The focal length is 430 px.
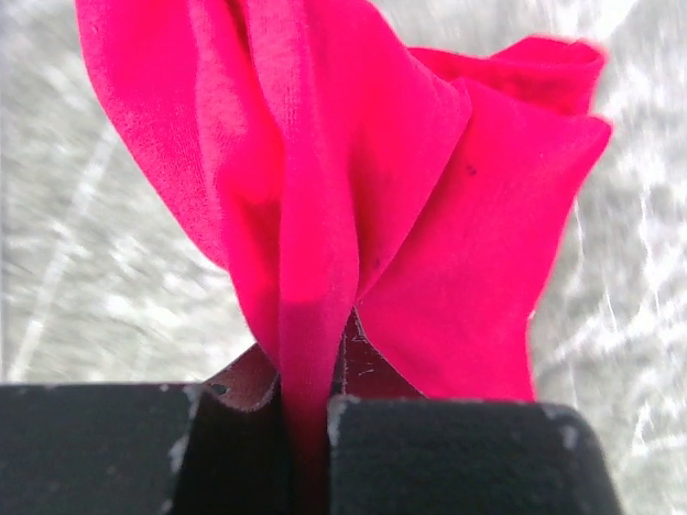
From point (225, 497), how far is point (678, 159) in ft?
0.87

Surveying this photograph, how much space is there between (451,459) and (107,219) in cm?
28.0

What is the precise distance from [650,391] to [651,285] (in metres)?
0.06

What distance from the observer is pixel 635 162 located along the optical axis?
8.67 inches

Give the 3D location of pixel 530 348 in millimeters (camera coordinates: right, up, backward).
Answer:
(104, -51, -238)

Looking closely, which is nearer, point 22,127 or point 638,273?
point 638,273

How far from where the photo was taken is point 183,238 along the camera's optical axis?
0.843 ft

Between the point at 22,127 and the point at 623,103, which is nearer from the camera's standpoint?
the point at 623,103

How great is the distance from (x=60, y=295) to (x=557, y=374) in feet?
1.00

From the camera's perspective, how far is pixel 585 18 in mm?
216

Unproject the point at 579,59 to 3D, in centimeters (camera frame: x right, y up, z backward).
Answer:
(11.7, 9.8, -21.1)

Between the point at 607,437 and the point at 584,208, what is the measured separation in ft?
0.42

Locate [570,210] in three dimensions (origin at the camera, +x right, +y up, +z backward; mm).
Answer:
(116, 24, -219)

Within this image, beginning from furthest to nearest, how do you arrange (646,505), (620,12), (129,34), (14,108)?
1. (14,108)
2. (646,505)
3. (620,12)
4. (129,34)

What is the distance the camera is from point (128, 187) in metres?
0.26

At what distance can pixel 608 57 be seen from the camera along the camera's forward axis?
21.6 cm

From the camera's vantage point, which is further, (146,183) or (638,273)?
(146,183)

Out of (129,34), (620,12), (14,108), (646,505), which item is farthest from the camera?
(14,108)

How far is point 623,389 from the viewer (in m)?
0.23

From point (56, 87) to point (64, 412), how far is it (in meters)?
0.29

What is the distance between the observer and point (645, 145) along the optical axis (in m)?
0.22

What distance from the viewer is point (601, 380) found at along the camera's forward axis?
0.23m

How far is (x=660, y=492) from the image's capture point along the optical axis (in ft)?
0.78
